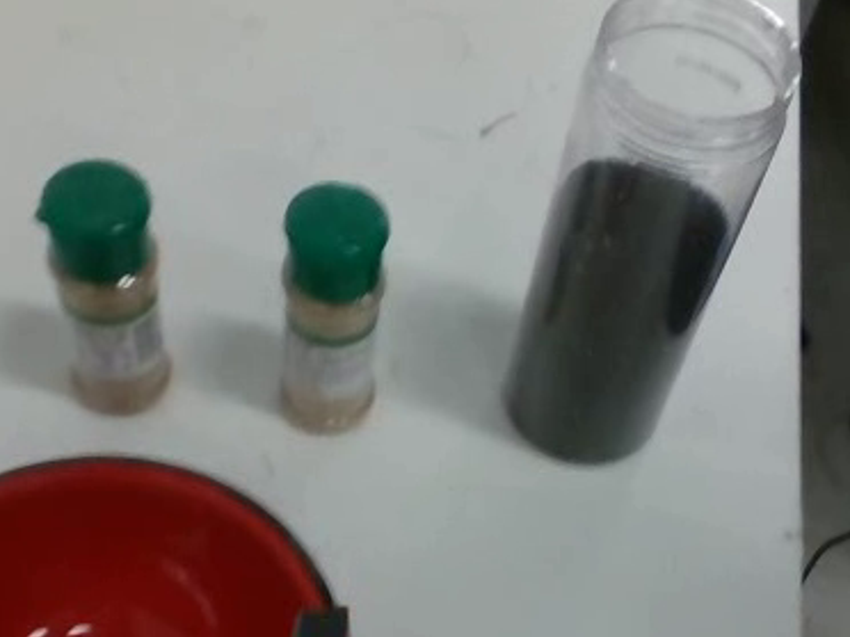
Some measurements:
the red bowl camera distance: 470 mm.
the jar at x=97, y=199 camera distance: 459 mm.
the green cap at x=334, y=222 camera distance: 463 mm.
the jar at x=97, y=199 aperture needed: 33 mm.
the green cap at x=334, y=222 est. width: 32 mm.
